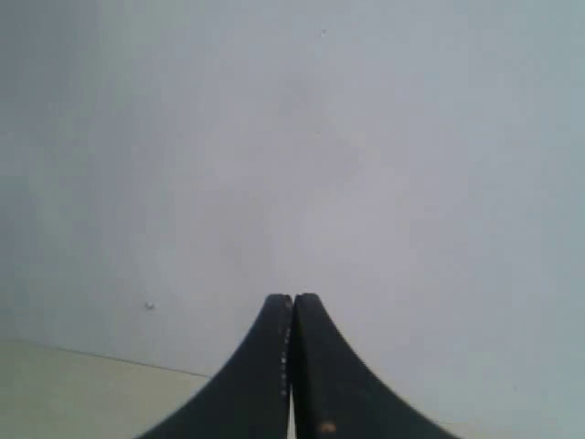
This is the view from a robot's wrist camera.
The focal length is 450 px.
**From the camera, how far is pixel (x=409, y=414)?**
68 mm

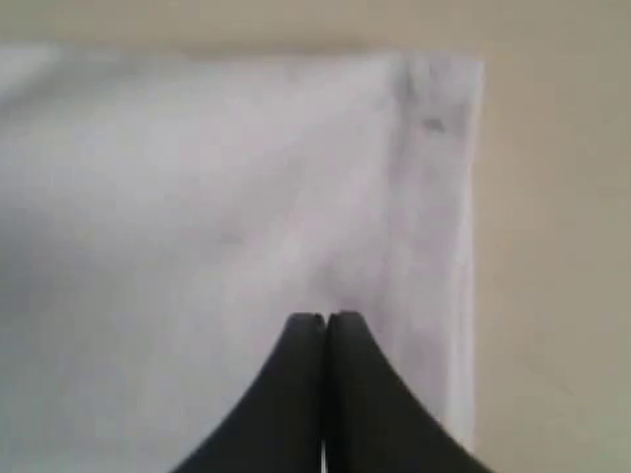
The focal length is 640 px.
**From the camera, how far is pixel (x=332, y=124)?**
180 mm

